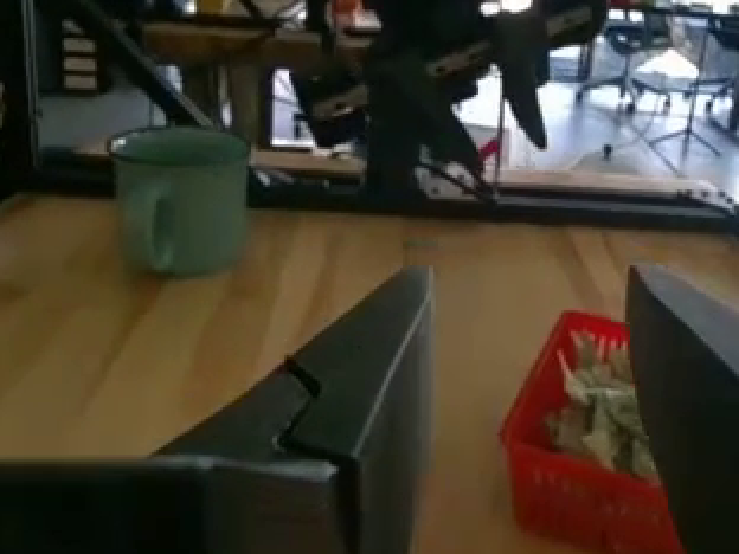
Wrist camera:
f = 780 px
* **the mug at (181, 164) grasp width:** 9.3 centimetres
* **the mug at (181, 164) depth value:** 57.9 centimetres
